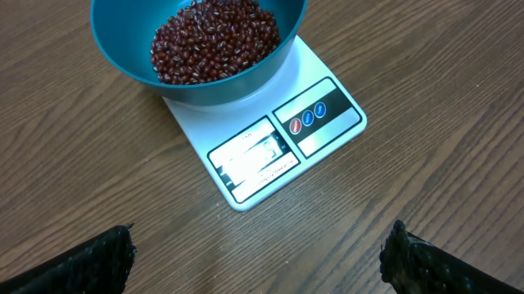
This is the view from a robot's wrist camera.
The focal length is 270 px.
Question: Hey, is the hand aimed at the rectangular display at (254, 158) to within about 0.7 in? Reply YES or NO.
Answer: NO

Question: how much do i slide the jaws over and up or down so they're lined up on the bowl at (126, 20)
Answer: 4.8 in to the left and 2.8 in up in the gripper's own frame.

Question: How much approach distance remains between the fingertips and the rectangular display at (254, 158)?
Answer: Approximately 5.7 in.

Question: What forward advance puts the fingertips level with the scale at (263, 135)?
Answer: The scale at (263, 135) is 6.2 in ahead.

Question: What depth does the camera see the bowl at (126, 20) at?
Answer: Its depth is about 9.2 in.

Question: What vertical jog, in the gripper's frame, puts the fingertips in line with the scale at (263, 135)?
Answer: The up/down move of the end effector in its own frame that lines it up with the scale at (263, 135) is 1.1 in down.

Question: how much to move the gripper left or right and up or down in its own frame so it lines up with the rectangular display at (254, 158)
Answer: To center the rectangular display at (254, 158) on the tool axis, the gripper moves 0.3 in to the left and 1.7 in down.

